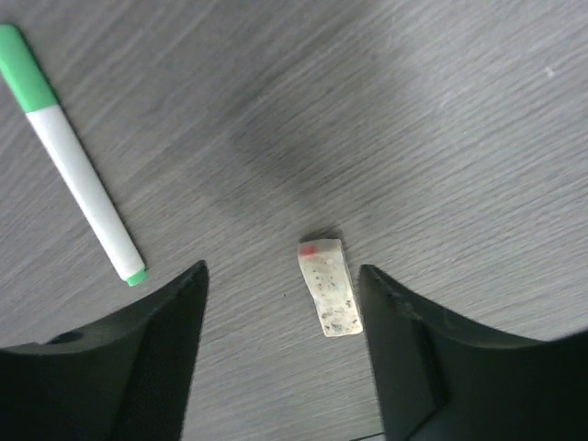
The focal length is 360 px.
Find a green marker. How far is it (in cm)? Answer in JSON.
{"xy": [29, 86], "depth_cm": 14.0}
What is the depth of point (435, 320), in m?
0.085
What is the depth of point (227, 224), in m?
0.173
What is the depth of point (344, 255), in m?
0.172
